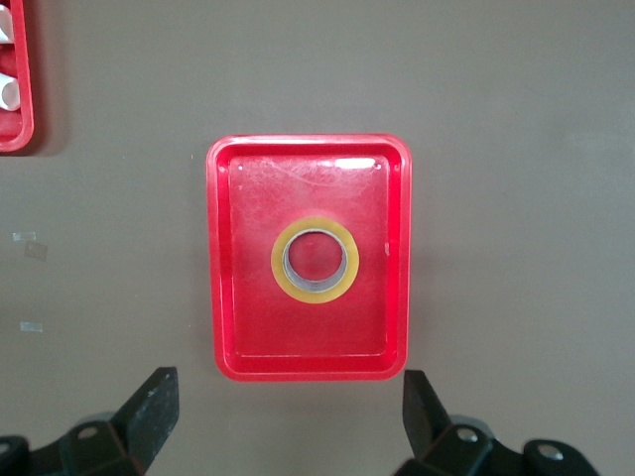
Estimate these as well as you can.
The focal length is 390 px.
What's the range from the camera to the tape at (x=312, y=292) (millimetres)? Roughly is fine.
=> 494
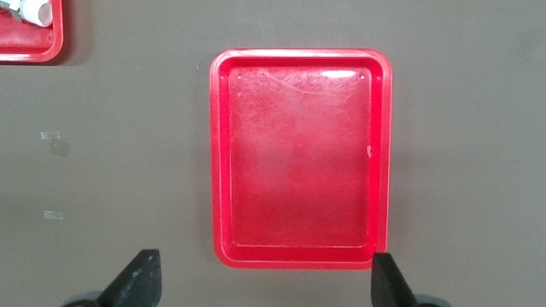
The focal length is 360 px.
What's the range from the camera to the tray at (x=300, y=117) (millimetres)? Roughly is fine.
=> 555
